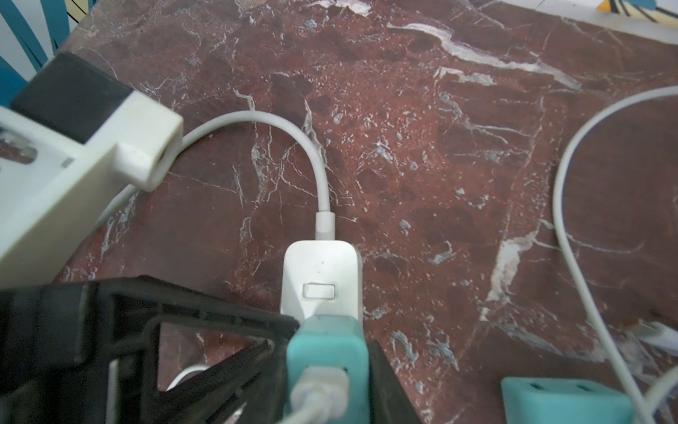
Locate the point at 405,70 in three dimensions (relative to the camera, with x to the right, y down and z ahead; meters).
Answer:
(0.047, -0.096, 0.185)

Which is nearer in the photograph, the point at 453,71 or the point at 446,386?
the point at 446,386

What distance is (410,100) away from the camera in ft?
0.583

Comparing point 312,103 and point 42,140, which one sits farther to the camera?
point 312,103

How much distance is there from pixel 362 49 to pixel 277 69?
70mm

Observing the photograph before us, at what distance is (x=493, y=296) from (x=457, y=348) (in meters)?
0.032

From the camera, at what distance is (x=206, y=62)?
218mm

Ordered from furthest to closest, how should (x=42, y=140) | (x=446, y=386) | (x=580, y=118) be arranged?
(x=580, y=118), (x=446, y=386), (x=42, y=140)

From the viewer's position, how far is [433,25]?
19.1cm

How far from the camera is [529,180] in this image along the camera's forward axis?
0.501 feet

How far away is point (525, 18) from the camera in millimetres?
181

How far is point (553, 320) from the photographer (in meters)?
0.134

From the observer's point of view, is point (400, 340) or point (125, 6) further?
point (125, 6)

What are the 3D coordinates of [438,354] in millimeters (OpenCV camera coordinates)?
(52, 70, 137)

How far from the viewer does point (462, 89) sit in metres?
0.174

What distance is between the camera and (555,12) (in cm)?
18.0

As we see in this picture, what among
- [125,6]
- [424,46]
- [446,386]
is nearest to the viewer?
[446,386]

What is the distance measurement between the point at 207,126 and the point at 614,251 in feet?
0.878

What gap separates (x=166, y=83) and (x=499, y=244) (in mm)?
287

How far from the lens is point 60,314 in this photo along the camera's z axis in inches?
2.45

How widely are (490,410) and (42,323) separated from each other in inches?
6.91

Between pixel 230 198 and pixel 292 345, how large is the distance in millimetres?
128

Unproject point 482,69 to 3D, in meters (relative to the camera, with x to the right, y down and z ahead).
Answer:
(0.096, -0.090, 0.176)
